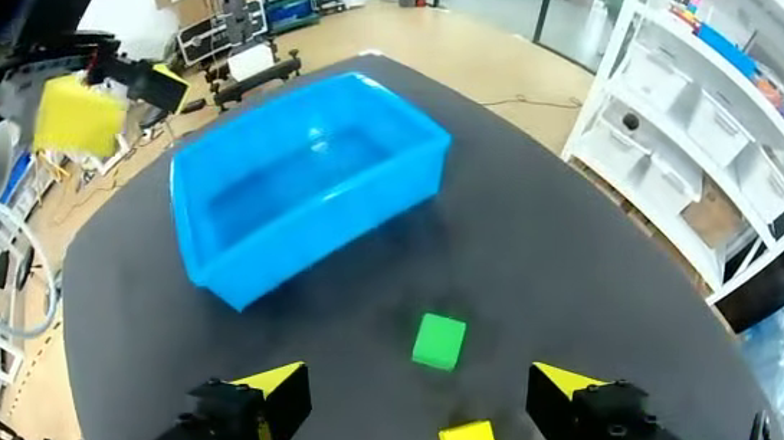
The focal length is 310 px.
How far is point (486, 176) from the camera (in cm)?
30.5
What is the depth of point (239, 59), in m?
1.304
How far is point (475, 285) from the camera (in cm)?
24.4
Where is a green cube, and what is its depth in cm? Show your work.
Pixel: (439, 341)
Opposite edges: (415, 335), (460, 347)
Apparent size = √((460 − 415)² + (347 − 335)²) = 47 px
Physical size ≈ 3.0 cm
Distance from the camera = focal length × physical size / apparent size = 310 × 3.0 / 47 = 19.8 cm
